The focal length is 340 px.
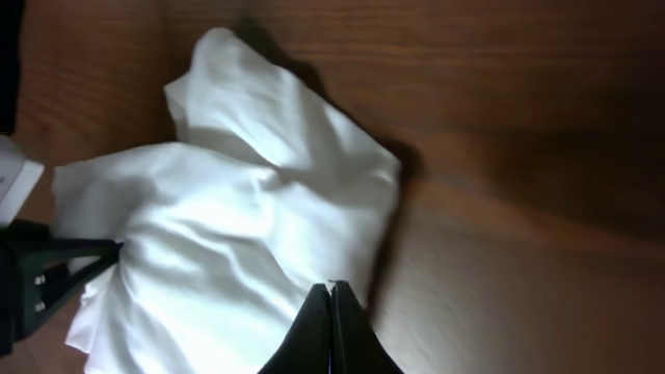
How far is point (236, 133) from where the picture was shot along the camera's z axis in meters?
0.209

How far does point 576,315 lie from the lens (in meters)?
0.141

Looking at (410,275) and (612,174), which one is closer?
(612,174)

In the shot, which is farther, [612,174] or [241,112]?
[241,112]

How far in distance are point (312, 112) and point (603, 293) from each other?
15.8cm

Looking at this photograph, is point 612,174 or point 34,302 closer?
point 612,174

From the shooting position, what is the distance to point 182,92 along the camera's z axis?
9.39 inches

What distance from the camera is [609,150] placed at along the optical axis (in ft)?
0.446

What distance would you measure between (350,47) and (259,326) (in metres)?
0.168

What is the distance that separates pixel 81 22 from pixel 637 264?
17.68 inches

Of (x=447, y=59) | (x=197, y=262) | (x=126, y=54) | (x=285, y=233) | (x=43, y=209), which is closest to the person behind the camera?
(x=447, y=59)

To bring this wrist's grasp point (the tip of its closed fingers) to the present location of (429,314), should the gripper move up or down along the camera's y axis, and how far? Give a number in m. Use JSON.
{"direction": "down", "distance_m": 0.030}

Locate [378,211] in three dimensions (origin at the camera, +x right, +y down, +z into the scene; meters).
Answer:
(0.025, 0.013, 0.173)

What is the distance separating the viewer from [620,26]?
135 mm

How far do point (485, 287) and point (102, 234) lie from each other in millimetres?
257

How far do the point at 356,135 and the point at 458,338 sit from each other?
114mm

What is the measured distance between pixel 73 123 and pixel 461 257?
1.209ft

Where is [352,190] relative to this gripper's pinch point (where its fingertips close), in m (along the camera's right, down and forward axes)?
(0.012, -0.032, 0.082)

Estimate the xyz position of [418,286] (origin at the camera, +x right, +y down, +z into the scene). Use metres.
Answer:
(0.045, 0.051, 0.172)

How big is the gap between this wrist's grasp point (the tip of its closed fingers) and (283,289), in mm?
101

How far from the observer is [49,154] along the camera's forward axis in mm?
349

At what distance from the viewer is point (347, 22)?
191mm

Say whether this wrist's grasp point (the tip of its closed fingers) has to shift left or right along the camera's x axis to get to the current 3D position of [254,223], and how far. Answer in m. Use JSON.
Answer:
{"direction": "left", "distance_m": 0.045}

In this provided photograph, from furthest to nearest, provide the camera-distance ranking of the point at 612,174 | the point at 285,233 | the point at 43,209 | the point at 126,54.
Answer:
the point at 43,209 → the point at 126,54 → the point at 285,233 → the point at 612,174

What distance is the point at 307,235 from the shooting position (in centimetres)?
18.1

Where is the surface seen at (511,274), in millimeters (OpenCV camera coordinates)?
(83, 40, 152)

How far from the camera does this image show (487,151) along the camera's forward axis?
0.157 metres
